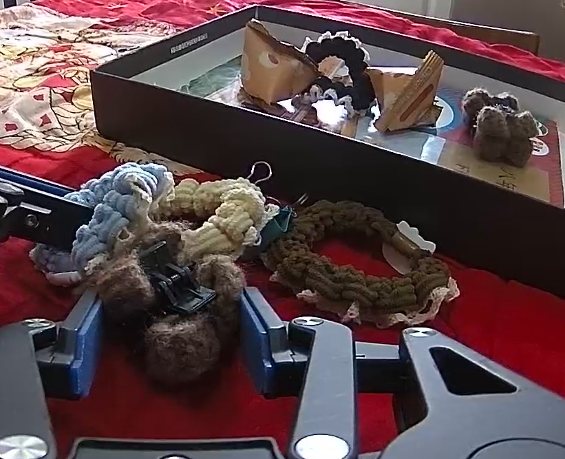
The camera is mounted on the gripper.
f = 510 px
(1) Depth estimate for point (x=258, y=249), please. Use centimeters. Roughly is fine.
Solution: 20
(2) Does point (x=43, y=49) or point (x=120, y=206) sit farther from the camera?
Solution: point (x=43, y=49)
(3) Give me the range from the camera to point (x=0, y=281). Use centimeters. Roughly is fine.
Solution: 18
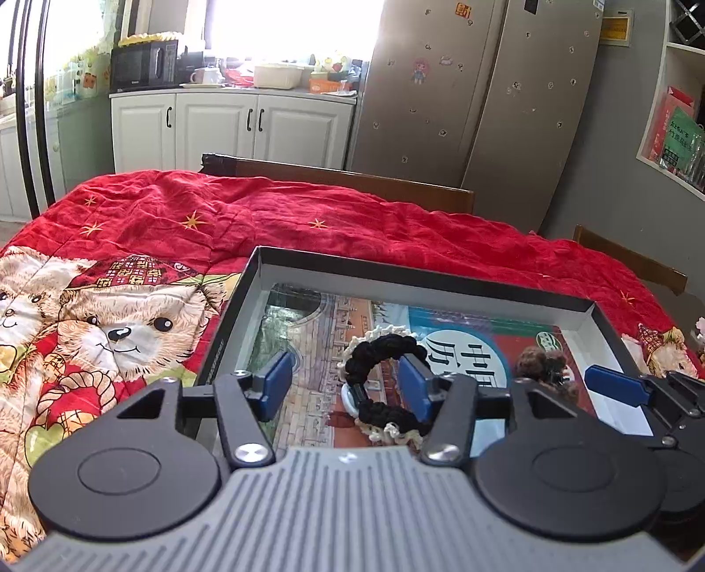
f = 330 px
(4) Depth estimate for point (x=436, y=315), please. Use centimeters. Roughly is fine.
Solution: 25
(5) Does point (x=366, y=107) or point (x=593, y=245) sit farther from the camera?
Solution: point (x=366, y=107)
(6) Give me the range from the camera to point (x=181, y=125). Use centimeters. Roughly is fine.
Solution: 139
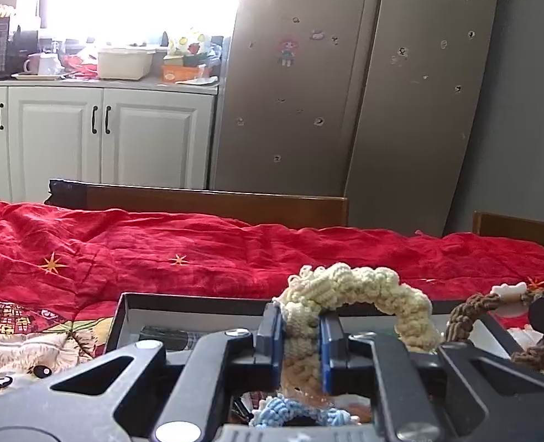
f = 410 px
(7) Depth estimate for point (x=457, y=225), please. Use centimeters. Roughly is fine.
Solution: 153
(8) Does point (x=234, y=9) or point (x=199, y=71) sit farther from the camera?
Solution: point (x=199, y=71)
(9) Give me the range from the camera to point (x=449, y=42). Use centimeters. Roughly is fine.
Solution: 124
